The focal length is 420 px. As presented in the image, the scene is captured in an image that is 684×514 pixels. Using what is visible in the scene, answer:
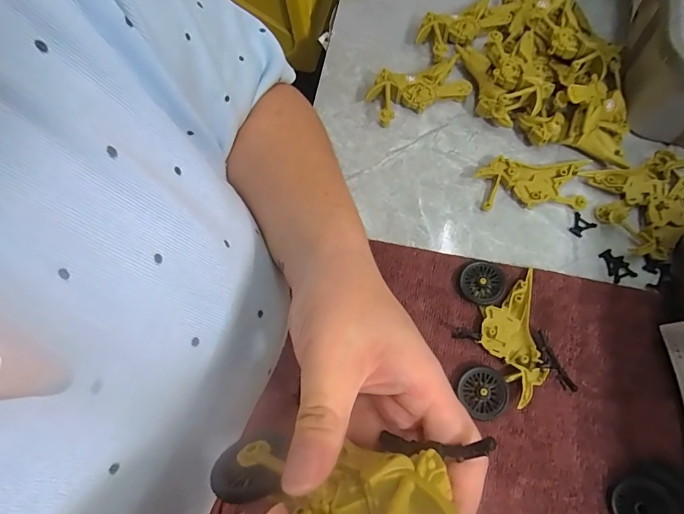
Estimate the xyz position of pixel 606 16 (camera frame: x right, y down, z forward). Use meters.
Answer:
(0.302, -0.273, 0.458)

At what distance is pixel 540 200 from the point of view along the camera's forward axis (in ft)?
1.192

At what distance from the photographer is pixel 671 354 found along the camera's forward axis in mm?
297

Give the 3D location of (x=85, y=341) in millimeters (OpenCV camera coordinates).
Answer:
(-109, 36, 186)

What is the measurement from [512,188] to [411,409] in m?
0.265

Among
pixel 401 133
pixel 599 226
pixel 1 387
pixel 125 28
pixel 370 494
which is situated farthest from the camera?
pixel 401 133

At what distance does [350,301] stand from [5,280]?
0.131 meters

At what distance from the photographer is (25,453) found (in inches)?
6.96

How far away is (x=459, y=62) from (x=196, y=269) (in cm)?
35.8

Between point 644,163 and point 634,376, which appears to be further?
point 644,163

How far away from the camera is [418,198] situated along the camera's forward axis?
1.258 feet

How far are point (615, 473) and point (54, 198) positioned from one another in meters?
0.373

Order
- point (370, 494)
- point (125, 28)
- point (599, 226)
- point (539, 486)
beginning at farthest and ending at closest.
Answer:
point (599, 226), point (539, 486), point (125, 28), point (370, 494)

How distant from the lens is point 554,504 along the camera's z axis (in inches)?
11.12

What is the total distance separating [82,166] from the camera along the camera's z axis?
181mm

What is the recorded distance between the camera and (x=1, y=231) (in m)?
0.161

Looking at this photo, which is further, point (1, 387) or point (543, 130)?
point (543, 130)

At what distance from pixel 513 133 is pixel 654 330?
0.212m

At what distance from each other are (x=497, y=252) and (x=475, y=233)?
2.5cm

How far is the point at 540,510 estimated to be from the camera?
28.3 cm

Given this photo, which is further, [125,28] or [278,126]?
[278,126]

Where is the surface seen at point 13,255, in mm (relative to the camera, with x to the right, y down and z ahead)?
(-123, -1, 164)

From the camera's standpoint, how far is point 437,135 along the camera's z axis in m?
0.412
